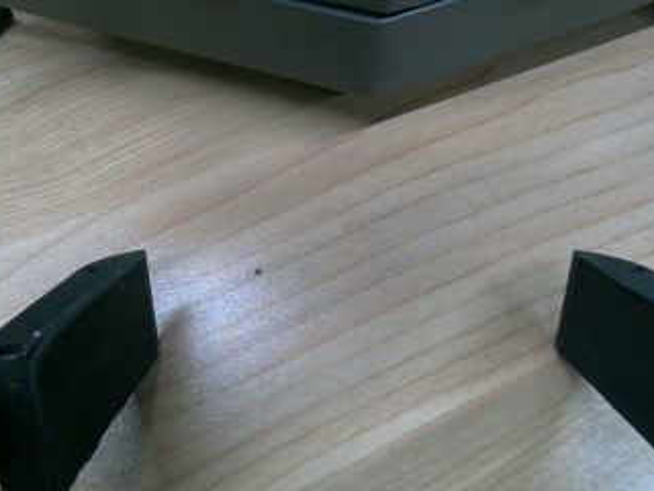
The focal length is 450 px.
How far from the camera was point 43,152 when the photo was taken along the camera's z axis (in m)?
0.161

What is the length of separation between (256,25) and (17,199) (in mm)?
103

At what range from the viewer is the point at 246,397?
0.125 meters

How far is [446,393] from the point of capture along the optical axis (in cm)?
12.9

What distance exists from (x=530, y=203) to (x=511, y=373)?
0.208ft

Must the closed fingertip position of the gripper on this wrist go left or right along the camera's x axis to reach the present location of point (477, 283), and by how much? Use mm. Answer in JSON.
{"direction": "right", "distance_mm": 43}

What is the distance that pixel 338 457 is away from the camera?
0.391ft

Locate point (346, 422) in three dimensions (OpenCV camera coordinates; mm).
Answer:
(5, 49, 124)

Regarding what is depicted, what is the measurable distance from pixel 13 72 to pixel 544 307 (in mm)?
223

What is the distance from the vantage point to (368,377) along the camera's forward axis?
0.426ft

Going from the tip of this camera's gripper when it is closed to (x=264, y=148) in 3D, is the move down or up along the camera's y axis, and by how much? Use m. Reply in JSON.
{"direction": "up", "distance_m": 0.044}

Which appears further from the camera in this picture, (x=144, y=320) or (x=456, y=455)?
(x=456, y=455)

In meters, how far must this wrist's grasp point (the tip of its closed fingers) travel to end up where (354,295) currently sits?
0.028

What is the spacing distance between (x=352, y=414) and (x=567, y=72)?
166 mm

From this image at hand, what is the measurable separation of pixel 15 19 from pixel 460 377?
237 millimetres

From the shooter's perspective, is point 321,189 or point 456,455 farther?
point 321,189

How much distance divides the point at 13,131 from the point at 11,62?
0.039 meters

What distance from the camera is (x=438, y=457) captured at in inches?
4.77

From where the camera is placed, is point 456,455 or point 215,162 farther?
point 215,162

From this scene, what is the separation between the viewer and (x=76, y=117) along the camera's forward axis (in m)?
0.169

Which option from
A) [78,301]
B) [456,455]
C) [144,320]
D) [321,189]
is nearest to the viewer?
[78,301]

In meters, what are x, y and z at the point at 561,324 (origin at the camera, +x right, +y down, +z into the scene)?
(0.061, 0.020, 0.117)

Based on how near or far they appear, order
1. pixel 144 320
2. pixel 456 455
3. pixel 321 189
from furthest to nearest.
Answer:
pixel 321 189
pixel 456 455
pixel 144 320

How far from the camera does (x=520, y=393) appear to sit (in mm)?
128

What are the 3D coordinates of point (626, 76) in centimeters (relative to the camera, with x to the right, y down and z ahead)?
(12.6, -7.1, 18.9)

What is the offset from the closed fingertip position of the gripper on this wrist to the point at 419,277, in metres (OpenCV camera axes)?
(0.024, 0.003, 0.030)

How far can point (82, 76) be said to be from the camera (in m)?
0.179
